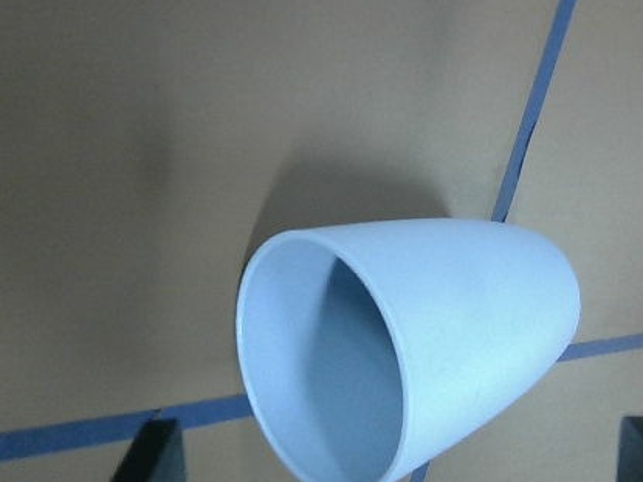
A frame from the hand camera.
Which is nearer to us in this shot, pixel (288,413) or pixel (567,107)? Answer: Pixel (288,413)
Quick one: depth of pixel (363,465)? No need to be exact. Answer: About 211 millimeters
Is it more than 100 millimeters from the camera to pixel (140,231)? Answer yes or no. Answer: Yes
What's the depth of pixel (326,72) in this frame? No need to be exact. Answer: About 223 millimeters
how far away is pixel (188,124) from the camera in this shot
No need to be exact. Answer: About 203 millimeters
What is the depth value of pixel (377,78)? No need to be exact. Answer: About 235 millimeters
